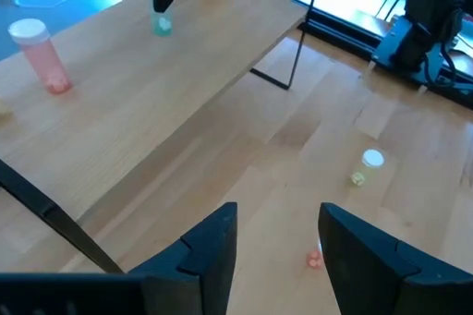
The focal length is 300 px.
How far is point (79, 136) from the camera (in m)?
0.265
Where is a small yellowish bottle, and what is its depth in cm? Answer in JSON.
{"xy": [366, 166], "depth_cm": 40.5}
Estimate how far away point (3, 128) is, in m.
0.260
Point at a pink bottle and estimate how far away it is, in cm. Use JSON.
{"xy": [40, 55], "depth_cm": 25.2}
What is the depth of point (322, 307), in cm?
34.5
